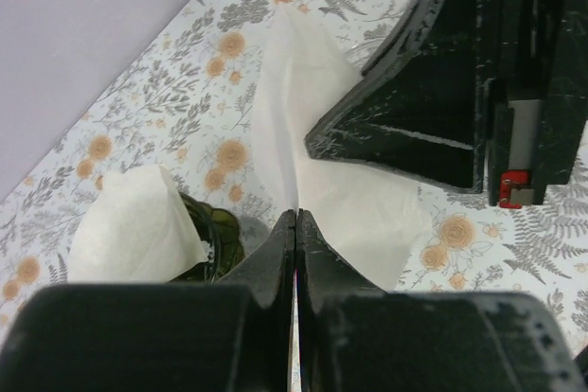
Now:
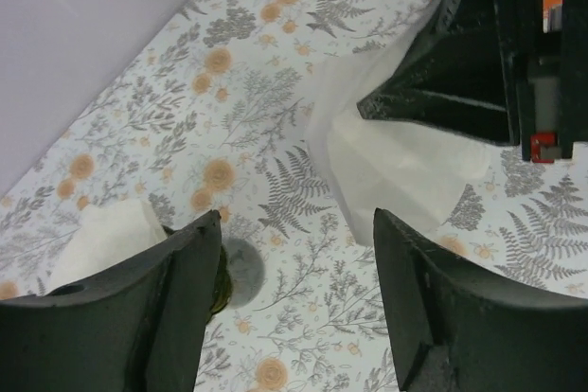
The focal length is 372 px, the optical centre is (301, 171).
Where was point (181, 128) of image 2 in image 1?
[195, 110]
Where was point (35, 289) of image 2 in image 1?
[56, 264]
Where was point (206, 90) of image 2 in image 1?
[220, 73]
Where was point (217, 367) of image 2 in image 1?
hidden
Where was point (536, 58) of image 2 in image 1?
moved
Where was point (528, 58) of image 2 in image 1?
moved
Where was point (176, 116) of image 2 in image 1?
[191, 99]
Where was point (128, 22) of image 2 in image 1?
[145, 6]
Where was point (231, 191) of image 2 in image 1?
[243, 171]
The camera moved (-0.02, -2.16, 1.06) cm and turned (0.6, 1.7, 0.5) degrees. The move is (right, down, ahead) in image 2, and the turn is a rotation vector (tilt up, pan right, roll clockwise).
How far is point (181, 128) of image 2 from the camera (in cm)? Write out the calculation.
Match in image 1: (195, 110)
Lens distortion: small
Corrected for the turn = (195, 110) rotated by (-0.6, -1.7, -0.5) degrees = (183, 114)
Parallax in y = 114 - 128 = -14 px
Pixels from centre = 114 - 171 = -57 px
Depth = (focal length * move down - pixels from centre * move ahead) / parallax = (372 * (-2.16) - (-57) * 1.06) / (-14) = (-803.52 - (-60.42)) / (-14) = -743.1 / (-14) = 53.1 cm
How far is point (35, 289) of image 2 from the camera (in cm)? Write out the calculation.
Match in image 1: (56, 264)
Lens distortion: small
Corrected for the turn = (56, 264) rotated by (-0.6, -1.7, -0.5) degrees = (40, 272)
Parallax in y = 272 - 289 = -17 px
Pixels from centre = 272 - 171 = 101 px
Depth = (focal length * move down - pixels from centre * move ahead) / parallax = (372 * (-2.16) - 101 * 1.06) / (-17) = (-803.52 - 107.06) / (-17) = -910.58 / (-17) = 53.6 cm
